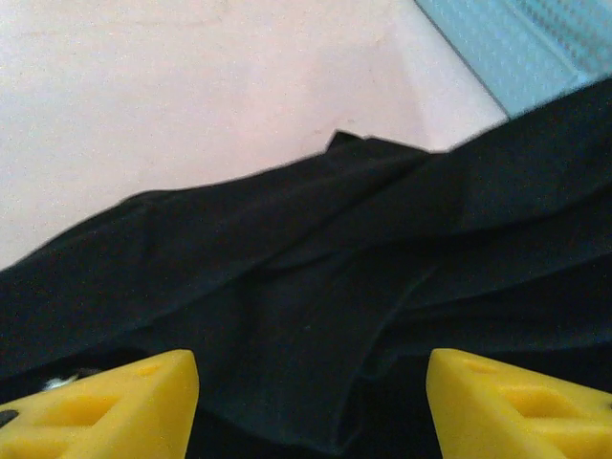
Q: camera to point 176,49 distance pls
Options: 34.7 centimetres | 19.6 centimetres | 11.0 centimetres | 6.2 centimetres
A: 34.7 centimetres
Q: Depth of point 178,374 from the viewer?
Options: 8.2 centimetres | 16.1 centimetres
A: 8.2 centimetres
Q: Given 110 centimetres, is point 485,66 nearer the camera than that?
Options: No | Yes
A: Yes
